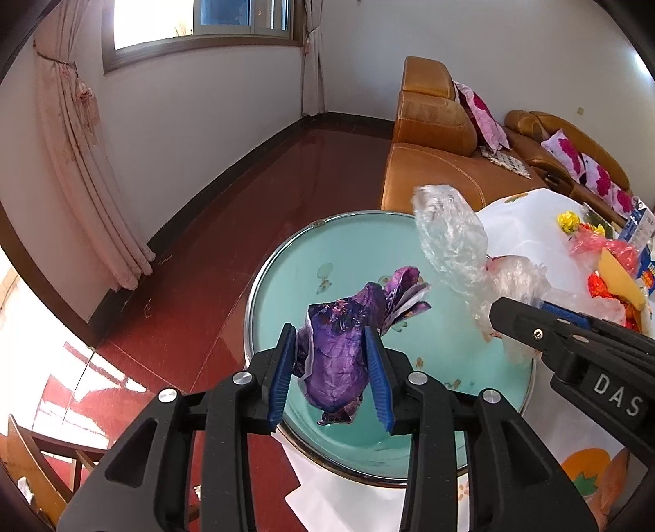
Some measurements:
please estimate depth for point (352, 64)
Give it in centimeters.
About 181.8cm.
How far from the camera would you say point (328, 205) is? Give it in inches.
About 52.2in.
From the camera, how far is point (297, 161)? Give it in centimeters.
About 170.5cm.
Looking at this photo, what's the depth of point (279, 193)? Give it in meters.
About 1.390m.
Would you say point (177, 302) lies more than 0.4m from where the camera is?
Yes.
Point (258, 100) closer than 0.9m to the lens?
No.
